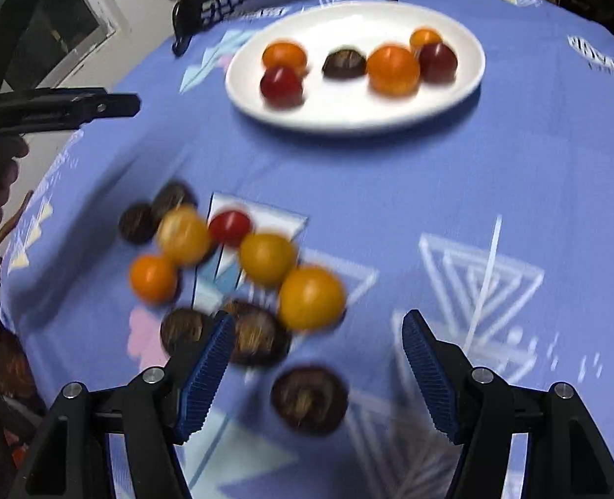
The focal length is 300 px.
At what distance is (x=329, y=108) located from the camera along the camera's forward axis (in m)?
0.24

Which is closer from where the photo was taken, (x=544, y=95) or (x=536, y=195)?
(x=536, y=195)

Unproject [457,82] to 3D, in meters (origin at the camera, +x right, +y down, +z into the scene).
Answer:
(0.133, -0.148, 0.215)

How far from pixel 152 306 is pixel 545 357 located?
27.0 cm

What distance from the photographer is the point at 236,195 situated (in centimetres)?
23.4

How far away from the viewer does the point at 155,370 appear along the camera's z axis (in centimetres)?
7.6

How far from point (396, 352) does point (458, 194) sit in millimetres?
113

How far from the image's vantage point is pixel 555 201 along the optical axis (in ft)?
0.53

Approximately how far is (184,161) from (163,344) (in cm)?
17.9

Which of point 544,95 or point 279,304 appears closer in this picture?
point 279,304

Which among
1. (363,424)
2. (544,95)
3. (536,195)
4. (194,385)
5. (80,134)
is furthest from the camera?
(80,134)

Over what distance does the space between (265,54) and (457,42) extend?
199 mm

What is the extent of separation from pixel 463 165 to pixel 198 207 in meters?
0.21

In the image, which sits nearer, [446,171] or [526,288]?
[526,288]

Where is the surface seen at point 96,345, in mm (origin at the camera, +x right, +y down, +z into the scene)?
(-182, 84, 206)

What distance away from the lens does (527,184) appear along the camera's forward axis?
0.570 ft

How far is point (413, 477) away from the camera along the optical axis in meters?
0.12

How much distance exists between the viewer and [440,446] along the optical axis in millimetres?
127

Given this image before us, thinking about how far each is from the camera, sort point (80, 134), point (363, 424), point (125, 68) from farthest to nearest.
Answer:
point (125, 68)
point (80, 134)
point (363, 424)

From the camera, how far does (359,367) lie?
0.16 metres

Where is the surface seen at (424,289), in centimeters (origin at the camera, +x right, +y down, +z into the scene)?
(6.9, 2.4, 16.8)

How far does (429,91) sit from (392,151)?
0.256ft

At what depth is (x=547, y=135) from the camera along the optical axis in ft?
0.60
